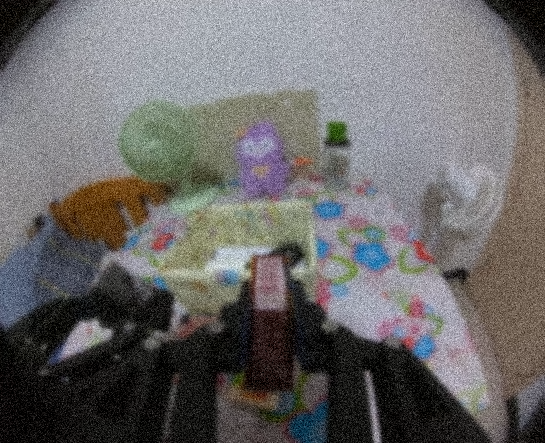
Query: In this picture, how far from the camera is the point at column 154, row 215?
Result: 58 centimeters.
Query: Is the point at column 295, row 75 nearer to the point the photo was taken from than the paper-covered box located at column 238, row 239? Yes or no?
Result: No.
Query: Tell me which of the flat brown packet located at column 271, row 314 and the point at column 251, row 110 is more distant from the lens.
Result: The point at column 251, row 110.
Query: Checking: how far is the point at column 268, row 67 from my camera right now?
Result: 47 centimeters.
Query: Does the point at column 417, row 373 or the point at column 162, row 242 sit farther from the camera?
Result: The point at column 162, row 242.
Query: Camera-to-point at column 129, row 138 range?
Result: 39 centimeters.
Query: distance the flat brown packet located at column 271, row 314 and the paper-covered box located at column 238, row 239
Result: 29 centimeters.
